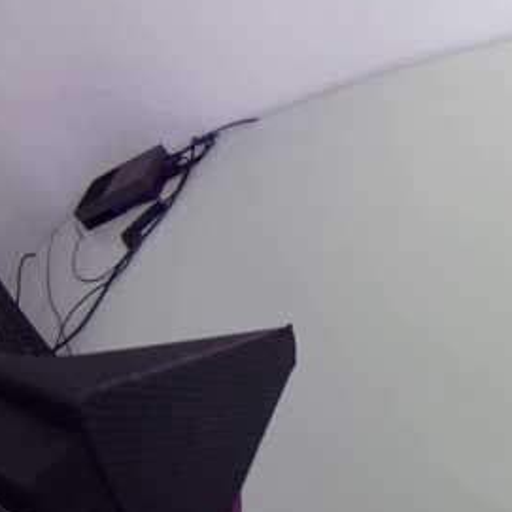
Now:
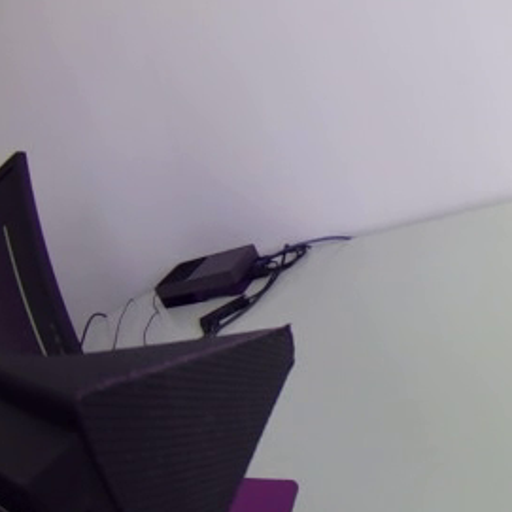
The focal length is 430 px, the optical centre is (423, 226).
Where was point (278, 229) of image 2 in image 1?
[182, 124]
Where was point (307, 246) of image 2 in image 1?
[214, 135]
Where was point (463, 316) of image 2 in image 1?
[375, 190]
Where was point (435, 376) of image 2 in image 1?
[354, 257]
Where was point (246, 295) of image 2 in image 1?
[162, 199]
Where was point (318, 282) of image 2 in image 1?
[229, 172]
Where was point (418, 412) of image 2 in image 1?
[342, 297]
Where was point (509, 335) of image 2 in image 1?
[422, 207]
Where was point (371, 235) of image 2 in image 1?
[276, 113]
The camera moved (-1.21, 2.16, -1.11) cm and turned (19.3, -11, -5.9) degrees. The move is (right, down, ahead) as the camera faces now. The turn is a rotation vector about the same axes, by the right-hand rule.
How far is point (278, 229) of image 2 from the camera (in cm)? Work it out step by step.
Match in image 1: (182, 124)
Lens distortion: too large to triangulate
Estimated depth ≈ 89.0 cm
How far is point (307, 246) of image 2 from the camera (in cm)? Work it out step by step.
Match in image 1: (214, 135)
Lens distortion: too large to triangulate
Estimated depth ≈ 88.8 cm
